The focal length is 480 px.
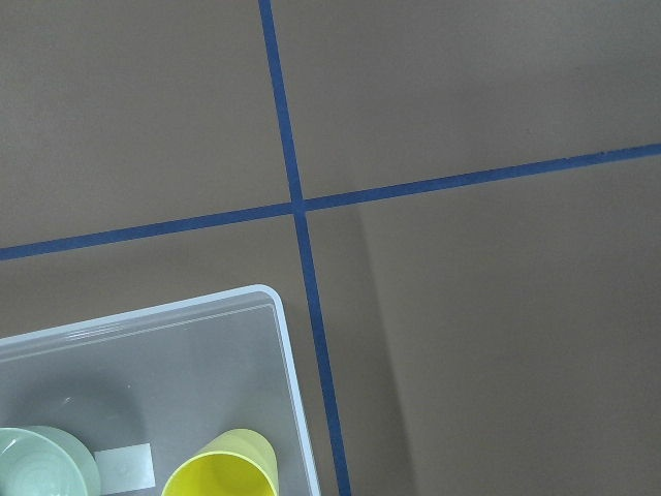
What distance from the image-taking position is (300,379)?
391mm

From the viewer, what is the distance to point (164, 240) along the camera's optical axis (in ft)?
1.297

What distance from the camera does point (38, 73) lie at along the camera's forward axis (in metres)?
0.402

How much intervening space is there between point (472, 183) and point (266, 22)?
22.1 centimetres

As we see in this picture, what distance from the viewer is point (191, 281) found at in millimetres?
394

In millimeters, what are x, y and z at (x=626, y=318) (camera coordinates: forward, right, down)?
(398, 246, 56)

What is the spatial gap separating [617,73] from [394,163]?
0.209 meters

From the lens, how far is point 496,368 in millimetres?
394

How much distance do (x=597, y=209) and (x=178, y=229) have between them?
1.151 ft

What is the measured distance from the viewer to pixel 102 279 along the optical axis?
392mm

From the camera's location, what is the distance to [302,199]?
400mm

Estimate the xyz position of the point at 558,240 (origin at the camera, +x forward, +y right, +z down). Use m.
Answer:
(0.402, 0.190, -0.009)

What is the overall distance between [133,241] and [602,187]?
0.394 m

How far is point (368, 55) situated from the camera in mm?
408

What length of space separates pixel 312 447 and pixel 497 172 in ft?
0.898

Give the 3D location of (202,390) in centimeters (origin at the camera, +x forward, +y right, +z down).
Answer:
(38.7, -10.3, 11.2)

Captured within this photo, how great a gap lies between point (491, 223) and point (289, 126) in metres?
0.187

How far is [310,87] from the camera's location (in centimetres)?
40.6
